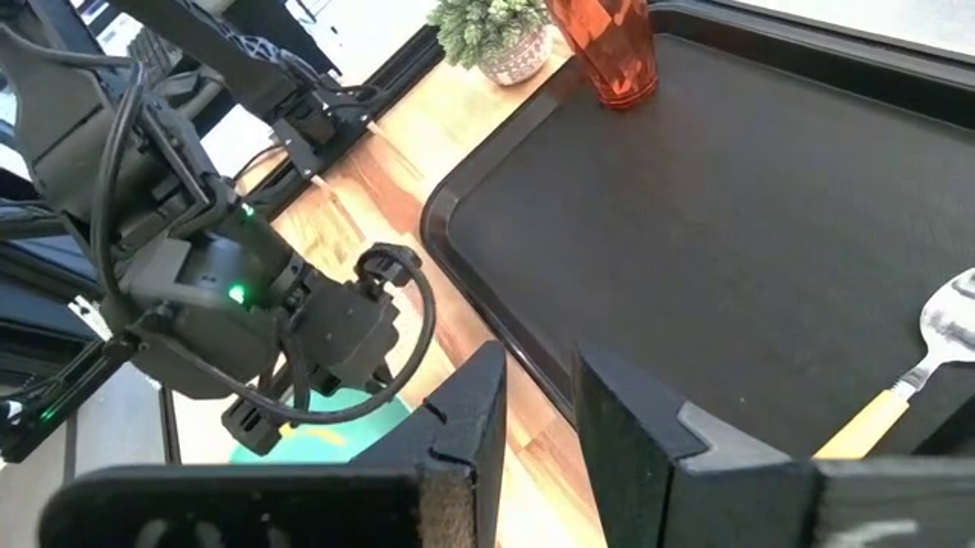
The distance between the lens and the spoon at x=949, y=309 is 28.2 centimeters.
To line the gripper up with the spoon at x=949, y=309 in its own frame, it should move 25.0 centimeters right and 6.3 centimeters down.
